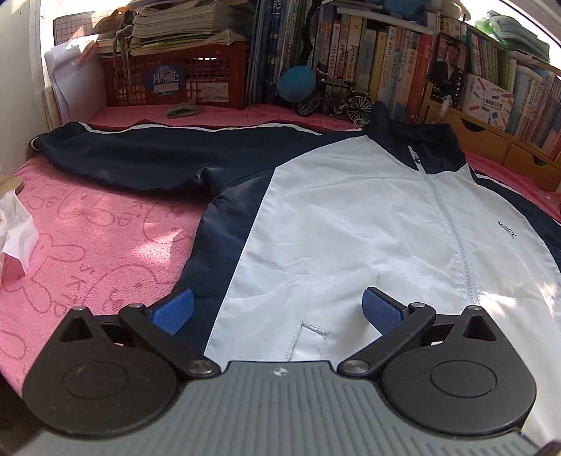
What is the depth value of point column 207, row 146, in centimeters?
Roughly 29.9 centimeters from the viewpoint.
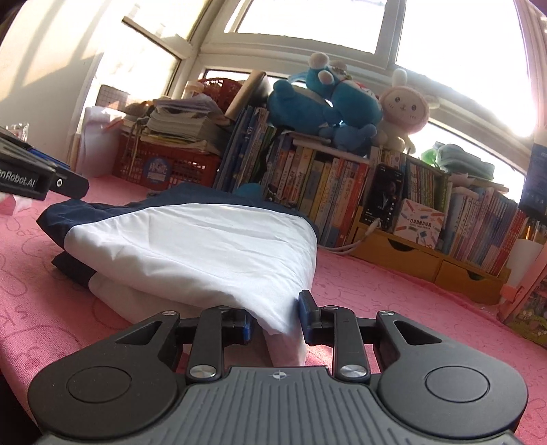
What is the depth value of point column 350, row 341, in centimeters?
Roughly 7.1 centimeters from the viewpoint.
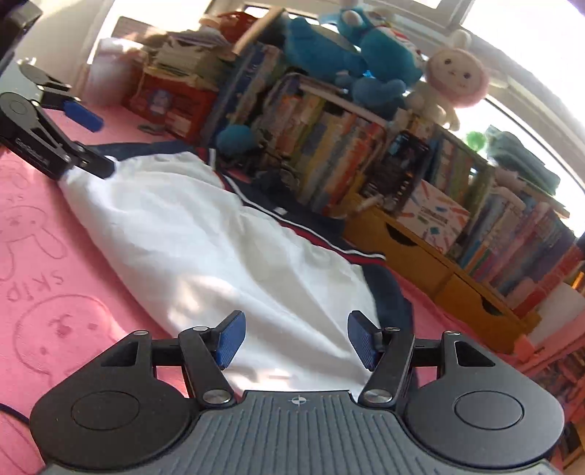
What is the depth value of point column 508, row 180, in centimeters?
Roughly 41.3 centimeters from the viewpoint.
